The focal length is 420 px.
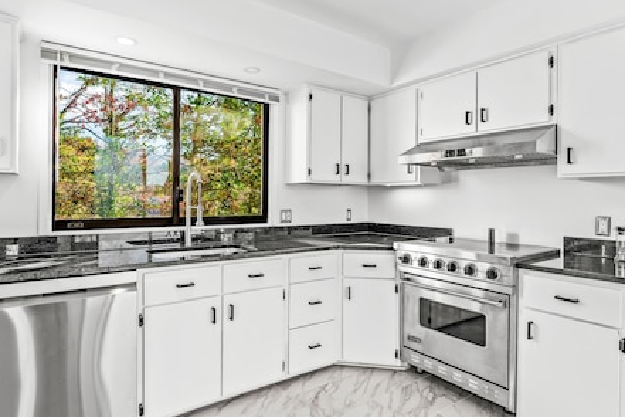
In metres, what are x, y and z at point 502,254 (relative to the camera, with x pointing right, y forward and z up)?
(1.14, 2.56, -0.27)

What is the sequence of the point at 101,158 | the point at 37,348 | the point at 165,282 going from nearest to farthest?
the point at 37,348 → the point at 165,282 → the point at 101,158

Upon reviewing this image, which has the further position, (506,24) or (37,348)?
(506,24)

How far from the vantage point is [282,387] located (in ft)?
9.64

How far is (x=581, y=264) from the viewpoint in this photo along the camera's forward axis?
2400mm

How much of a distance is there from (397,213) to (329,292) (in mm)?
1188

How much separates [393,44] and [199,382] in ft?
9.53

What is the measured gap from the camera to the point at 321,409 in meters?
2.67

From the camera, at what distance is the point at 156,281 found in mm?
2342

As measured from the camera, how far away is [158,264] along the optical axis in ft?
7.66

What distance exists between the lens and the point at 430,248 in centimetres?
291

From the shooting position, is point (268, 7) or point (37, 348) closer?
point (37, 348)

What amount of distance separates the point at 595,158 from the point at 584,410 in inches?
53.0

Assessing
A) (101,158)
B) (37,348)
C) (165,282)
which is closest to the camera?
(37,348)

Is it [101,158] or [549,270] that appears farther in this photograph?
[101,158]

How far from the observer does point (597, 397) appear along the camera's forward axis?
2.15m

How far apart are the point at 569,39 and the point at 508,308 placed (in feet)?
5.38

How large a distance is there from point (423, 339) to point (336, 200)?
60.3 inches

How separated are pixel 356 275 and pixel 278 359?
0.84 m

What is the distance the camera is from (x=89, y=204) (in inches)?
109

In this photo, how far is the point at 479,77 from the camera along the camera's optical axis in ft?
9.74

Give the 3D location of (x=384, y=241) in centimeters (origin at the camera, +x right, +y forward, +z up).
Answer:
(59, 347, -27)

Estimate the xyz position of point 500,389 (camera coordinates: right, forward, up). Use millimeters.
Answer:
(1112, 2570, -1065)
